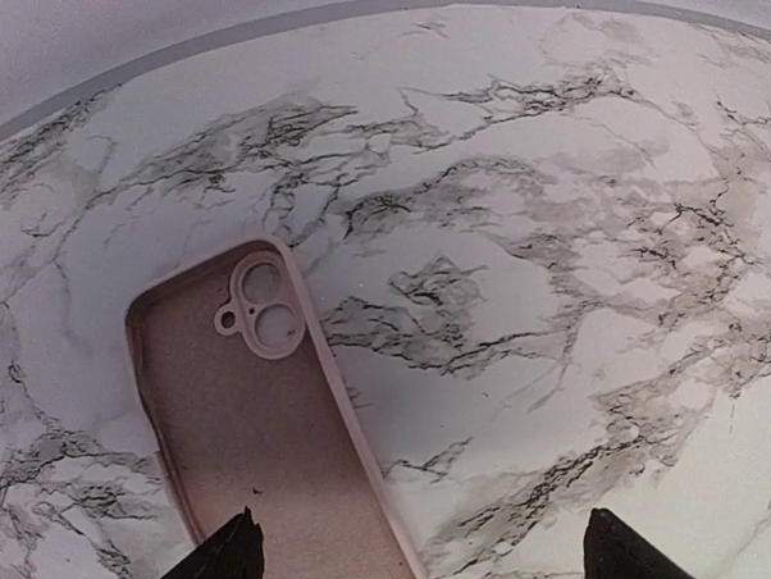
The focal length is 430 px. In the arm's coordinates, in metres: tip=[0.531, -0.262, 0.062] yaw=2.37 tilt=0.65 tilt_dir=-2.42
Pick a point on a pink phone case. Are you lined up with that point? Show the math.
Pink phone case: at (256, 423)
Going straight down, the gripper lands at: (414, 498)
Gap right in the image ≈ -0.056 m
Gap up in the image ≈ 0.026 m
Image right, in the arm's axes = (cos(yaw), sin(yaw)) = (cos(2.37), sin(2.37)) = (-0.717, 0.697)
Image up, in the arm's axes = (-sin(yaw), cos(yaw)) = (-0.697, -0.717)
Move = gap right · image right + gap up · image up = -0.056 · (-0.717, 0.697) + 0.026 · (-0.697, -0.717) = (0.022, -0.058) m
New position = tip + move = (0.531, -0.262) + (0.022, -0.058) = (0.553, -0.320) m
Distance to move = √(0.022² + (-0.058)²) = 0.062 m
Lined up (within 0.02 m)? 0.062 ≥ 0.02, so no
